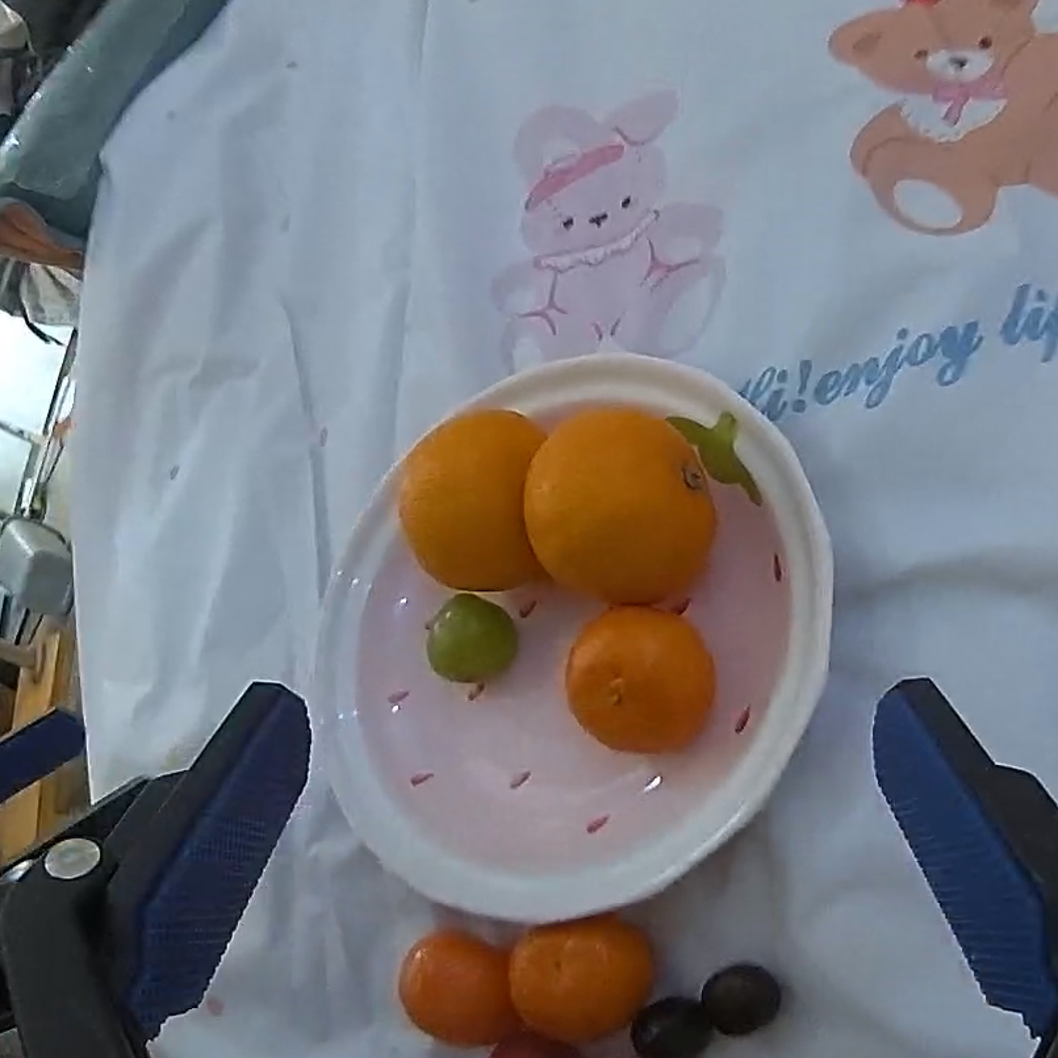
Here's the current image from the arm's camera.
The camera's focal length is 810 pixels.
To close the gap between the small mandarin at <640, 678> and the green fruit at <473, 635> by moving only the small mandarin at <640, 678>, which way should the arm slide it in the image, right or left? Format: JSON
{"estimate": "left"}
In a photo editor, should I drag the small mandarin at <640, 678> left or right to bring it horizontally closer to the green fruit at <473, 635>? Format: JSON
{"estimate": "left"}
